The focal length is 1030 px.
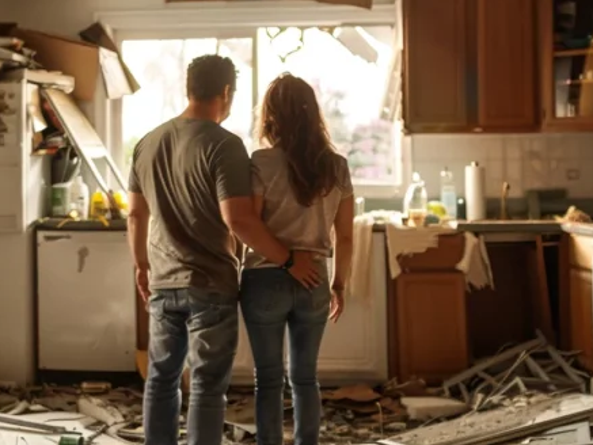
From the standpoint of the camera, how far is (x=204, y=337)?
2.81 m

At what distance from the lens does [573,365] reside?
448 cm

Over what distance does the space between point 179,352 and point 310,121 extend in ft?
2.46

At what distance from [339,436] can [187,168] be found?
5.16ft

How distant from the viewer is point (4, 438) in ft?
12.3

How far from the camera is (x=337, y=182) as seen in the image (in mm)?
2871

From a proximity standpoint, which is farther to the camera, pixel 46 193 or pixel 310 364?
pixel 46 193

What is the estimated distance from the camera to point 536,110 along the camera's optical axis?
190 inches

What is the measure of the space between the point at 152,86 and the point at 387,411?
211cm

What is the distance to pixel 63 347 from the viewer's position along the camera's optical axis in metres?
4.70

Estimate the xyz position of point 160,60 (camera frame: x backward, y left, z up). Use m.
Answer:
(-5.23, 0.70, 0.83)

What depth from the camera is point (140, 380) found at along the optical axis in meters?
4.72

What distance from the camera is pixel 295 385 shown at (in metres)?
2.97

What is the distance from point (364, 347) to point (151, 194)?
6.60 feet

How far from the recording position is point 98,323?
4.66 m

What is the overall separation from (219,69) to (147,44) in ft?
8.24

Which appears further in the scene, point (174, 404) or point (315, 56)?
point (315, 56)

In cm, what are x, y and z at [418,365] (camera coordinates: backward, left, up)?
(-459, -54, -64)

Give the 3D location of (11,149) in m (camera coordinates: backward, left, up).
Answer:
(-4.57, 1.28, 0.33)

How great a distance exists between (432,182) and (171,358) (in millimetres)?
2539

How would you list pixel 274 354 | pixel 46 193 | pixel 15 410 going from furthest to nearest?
pixel 46 193
pixel 15 410
pixel 274 354

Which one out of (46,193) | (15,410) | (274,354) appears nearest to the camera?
(274,354)

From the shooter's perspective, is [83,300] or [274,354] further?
[83,300]
